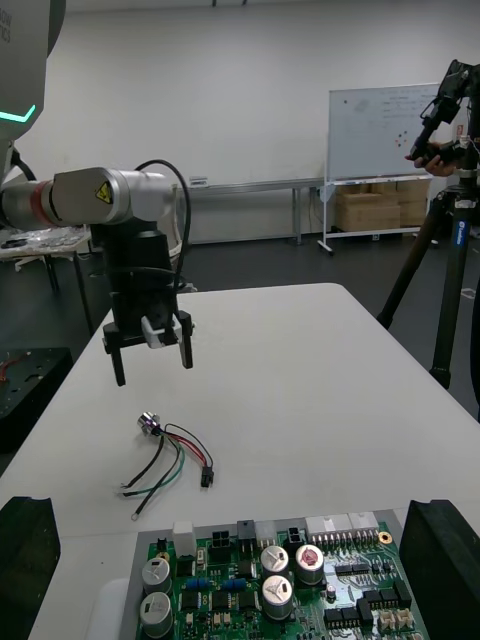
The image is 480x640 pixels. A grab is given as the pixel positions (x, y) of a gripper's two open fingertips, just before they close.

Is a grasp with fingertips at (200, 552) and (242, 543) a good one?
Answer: No

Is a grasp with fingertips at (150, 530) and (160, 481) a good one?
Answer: No

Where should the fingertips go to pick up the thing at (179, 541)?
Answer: [[158, 564], [209, 528]]

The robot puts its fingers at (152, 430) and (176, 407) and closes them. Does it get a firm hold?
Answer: No

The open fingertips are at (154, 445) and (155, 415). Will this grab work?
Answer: Yes

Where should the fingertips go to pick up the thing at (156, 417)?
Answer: [[140, 438], [165, 419]]

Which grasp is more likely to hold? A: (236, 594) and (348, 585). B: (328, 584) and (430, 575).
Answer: A

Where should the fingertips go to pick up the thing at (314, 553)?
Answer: [[243, 579], [341, 589]]

